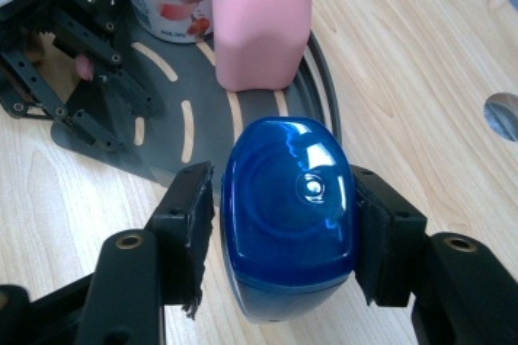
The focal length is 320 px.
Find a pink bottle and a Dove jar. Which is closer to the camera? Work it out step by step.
Pink bottle: pixel (262, 26), depth ≈ 19.6 cm
Dove jar: pixel (178, 19), depth ≈ 25.5 cm
Depths: 19.6 < 25.5
Closer to the camera: pink bottle
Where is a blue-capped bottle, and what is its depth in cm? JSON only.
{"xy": [288, 205], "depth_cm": 6.9}
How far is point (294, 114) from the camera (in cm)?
26.7
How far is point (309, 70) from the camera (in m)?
0.270
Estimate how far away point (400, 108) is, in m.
0.277
